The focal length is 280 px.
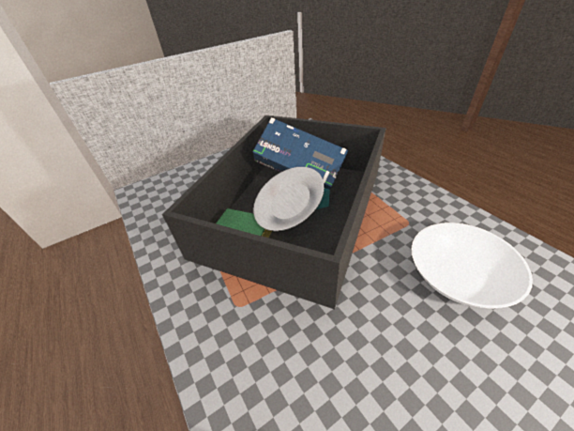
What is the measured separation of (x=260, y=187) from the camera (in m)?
0.696

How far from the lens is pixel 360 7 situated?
7.596ft

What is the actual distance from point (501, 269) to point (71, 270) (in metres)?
1.755

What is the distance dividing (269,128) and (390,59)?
7.688 ft

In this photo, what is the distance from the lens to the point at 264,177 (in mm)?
724

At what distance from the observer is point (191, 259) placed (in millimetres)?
532

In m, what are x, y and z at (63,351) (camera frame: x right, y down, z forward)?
(-0.905, 0.551, 1.114)

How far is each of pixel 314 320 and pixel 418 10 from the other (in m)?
2.589

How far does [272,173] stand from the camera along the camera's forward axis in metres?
0.737

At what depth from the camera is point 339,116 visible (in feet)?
8.314

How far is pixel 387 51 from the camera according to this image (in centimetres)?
240.4

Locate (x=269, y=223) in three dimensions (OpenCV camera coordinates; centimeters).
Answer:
(-3.3, 1.5, 53.0)

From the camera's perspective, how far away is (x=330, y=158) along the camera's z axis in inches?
23.38

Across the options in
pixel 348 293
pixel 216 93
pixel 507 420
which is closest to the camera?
pixel 507 420

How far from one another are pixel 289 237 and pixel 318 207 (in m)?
0.104

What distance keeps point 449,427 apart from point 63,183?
1.792 m

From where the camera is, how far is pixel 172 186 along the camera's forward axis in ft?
2.392

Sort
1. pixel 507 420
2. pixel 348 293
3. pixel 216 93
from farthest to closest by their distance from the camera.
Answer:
pixel 216 93, pixel 348 293, pixel 507 420

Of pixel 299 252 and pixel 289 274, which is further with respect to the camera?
pixel 289 274

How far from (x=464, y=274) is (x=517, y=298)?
79 mm

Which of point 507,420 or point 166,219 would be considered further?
point 166,219

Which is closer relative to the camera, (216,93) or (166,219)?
(166,219)

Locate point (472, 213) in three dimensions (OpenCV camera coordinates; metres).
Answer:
(0.383, -0.003, 0.585)
